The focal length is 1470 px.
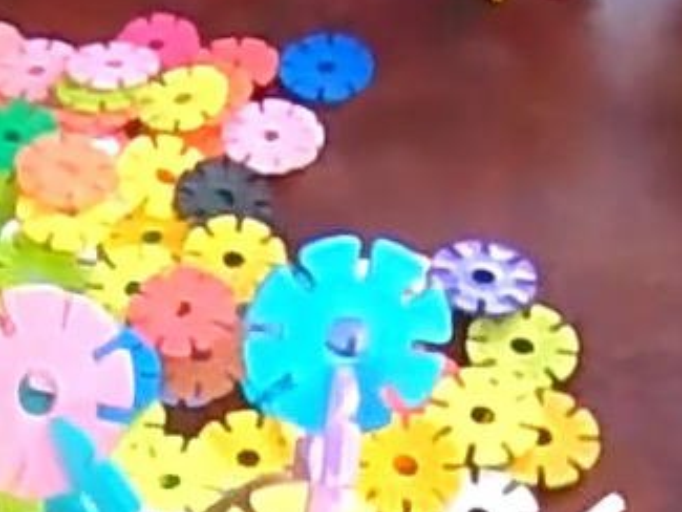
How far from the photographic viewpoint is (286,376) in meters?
0.233

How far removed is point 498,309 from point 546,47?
0.126 m

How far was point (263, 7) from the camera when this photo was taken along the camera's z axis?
1.768 feet

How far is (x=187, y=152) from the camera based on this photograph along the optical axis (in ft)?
1.580

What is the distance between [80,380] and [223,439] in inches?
7.93

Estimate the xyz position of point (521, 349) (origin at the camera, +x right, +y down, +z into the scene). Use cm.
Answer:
(5.2, 2.8, 44.1)

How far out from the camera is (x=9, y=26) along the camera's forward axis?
0.529 meters

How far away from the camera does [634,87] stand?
0.526m

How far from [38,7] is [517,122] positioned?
178 mm

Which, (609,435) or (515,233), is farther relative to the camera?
(515,233)

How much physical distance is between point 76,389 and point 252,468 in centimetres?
20.0

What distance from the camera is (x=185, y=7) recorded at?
0.539 meters

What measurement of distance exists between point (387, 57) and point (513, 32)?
4.6 centimetres

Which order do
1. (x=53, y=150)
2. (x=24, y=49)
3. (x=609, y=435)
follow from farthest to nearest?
(x=24, y=49), (x=53, y=150), (x=609, y=435)

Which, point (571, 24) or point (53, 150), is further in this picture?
point (571, 24)

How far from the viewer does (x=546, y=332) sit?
0.447 m

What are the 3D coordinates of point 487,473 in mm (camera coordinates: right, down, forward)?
(40, 60, 415)

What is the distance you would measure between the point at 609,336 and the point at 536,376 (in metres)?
0.030

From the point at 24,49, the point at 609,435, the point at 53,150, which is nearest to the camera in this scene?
the point at 609,435

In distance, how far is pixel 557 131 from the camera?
0.511m

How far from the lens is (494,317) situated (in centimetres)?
44.6

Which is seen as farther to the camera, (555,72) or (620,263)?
(555,72)

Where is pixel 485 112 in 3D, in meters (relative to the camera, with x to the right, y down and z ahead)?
(0.048, -0.048, 0.512)
